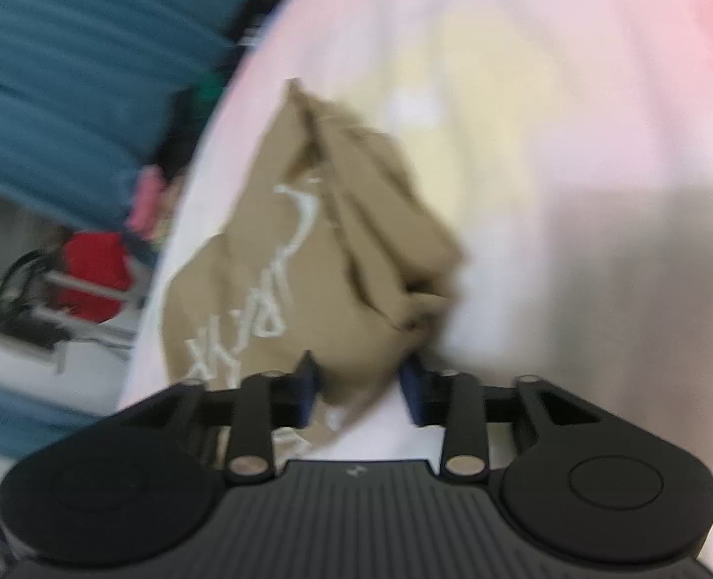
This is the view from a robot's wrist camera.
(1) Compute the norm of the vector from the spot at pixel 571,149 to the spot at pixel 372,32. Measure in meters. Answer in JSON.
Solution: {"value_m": 0.220}
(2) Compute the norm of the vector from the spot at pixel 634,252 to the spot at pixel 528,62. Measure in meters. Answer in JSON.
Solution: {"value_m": 0.114}
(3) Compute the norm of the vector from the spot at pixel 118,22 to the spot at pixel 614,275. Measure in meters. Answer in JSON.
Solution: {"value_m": 1.688}
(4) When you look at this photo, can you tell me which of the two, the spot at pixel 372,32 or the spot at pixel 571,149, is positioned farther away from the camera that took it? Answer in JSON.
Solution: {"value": "spot at pixel 372,32"}
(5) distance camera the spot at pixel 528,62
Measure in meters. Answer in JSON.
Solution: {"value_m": 0.152}
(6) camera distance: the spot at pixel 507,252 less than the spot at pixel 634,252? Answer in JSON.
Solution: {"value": false}
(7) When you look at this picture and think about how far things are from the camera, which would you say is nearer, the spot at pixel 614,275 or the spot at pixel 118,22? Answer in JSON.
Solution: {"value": "spot at pixel 614,275"}
